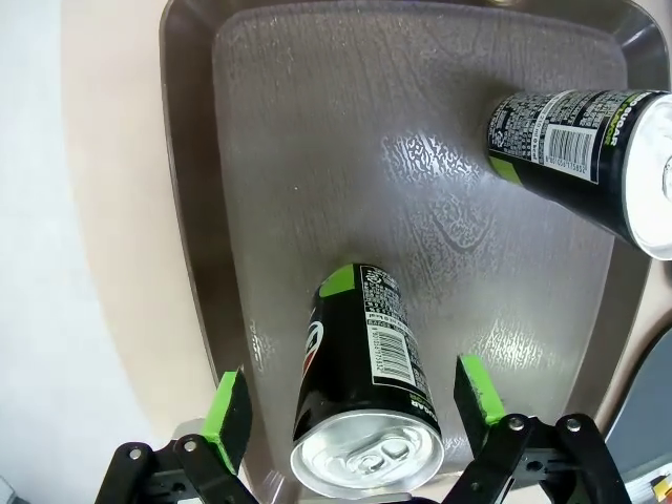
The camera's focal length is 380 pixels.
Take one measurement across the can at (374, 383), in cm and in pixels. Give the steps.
Real size ≈ 4.7 cm
Edges: (303, 375), (428, 390)
Size in the image = √((428 - 303)² + (390 - 375)²) = 126 px
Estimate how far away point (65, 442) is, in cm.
30.5
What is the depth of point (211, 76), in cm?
17.1
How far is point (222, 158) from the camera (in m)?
0.19
